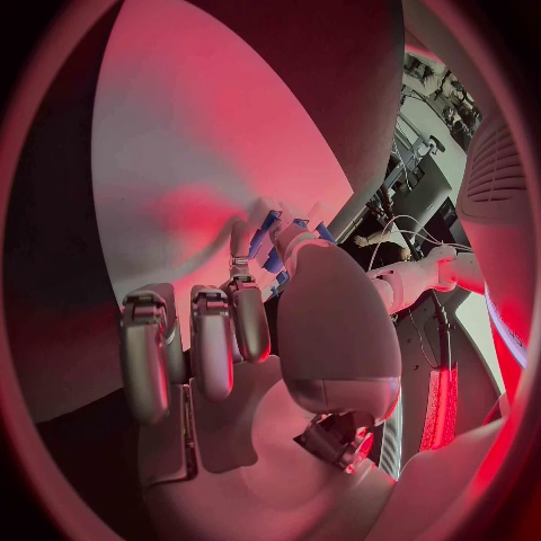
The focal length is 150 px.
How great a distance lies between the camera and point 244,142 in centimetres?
7.8

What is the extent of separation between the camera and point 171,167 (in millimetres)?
61

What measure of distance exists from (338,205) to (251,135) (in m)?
0.27

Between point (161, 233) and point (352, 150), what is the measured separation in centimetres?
23.0

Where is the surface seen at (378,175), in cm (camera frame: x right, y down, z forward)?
(34.7, -23.3, 35.6)

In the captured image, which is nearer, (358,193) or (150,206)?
(150,206)

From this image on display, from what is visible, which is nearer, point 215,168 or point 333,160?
point 215,168

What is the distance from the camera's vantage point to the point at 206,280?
0.524ft

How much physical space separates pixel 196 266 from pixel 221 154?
0.279ft

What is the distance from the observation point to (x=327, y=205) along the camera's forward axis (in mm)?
240

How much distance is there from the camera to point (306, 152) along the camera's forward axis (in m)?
0.12

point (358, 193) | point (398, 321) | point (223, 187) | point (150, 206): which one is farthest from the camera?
point (398, 321)

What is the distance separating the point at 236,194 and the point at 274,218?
4.0 centimetres

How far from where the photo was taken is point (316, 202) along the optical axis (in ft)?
0.66

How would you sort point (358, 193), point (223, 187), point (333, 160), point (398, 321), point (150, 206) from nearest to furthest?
point (150, 206) < point (223, 187) < point (333, 160) < point (358, 193) < point (398, 321)

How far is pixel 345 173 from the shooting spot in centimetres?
19.7

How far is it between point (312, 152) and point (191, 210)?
0.11m

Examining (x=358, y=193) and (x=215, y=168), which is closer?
(x=215, y=168)

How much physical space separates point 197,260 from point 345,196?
0.970ft

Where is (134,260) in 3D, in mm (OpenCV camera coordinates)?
(-88, -4, 78)

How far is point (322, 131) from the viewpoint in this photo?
10.8 cm

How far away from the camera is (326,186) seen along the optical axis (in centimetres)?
18.9

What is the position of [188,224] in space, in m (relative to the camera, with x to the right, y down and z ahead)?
(-0.054, -0.025, 0.095)
